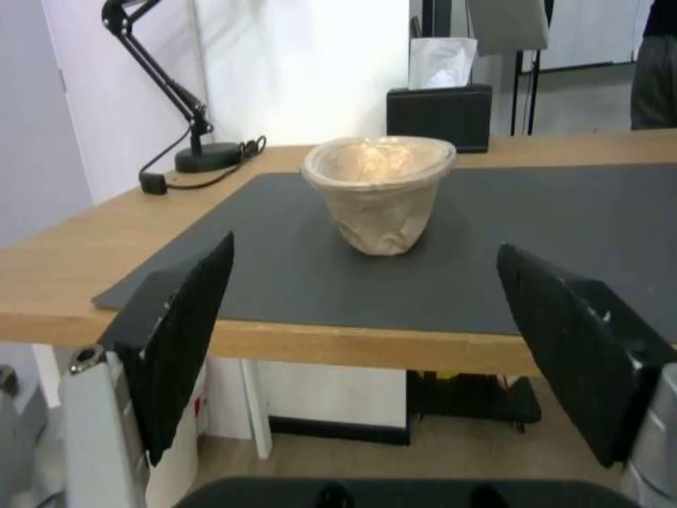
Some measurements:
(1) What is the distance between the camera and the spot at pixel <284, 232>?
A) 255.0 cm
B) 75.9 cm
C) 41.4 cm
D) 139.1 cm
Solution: C
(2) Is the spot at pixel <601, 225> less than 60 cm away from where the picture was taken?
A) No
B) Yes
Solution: B
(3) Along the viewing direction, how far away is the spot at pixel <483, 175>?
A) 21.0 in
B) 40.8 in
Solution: A
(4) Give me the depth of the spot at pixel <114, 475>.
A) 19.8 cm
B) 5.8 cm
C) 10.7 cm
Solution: B
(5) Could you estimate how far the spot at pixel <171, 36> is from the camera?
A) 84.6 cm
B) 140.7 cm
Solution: A
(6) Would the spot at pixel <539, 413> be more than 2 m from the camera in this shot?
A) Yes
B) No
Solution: B
